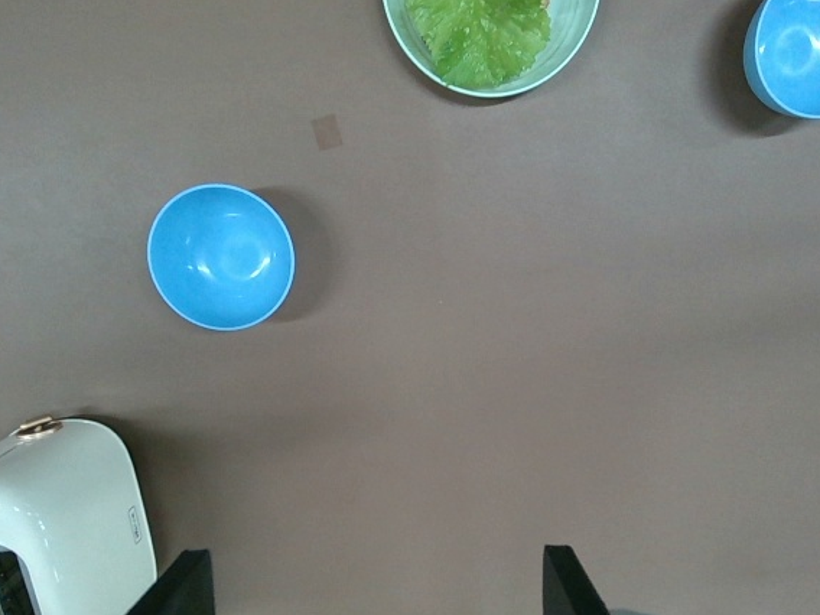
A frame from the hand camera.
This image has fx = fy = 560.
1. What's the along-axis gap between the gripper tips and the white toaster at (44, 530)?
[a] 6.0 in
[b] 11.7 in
[b]
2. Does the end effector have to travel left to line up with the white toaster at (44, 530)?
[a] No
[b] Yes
[b]
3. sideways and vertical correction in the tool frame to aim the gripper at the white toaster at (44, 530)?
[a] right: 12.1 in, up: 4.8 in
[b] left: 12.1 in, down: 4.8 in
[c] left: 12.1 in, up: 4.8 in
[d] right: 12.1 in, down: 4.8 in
[b]
